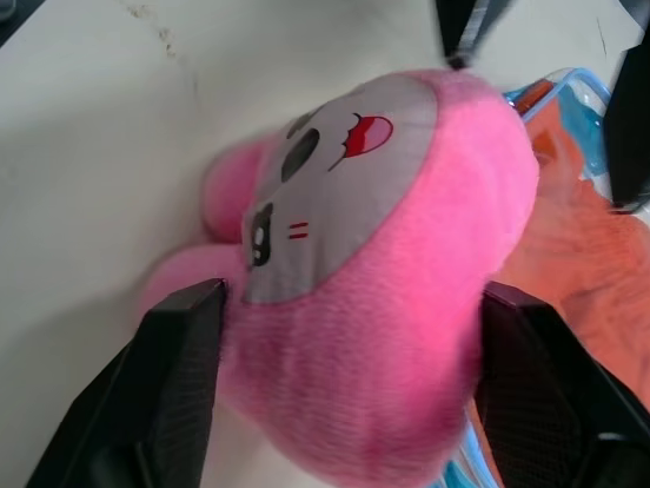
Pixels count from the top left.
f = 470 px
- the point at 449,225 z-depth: 8.4cm.
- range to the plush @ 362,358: 7.6cm.
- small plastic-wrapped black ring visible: Nope.
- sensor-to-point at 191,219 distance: 14.9cm.
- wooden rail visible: Nope.
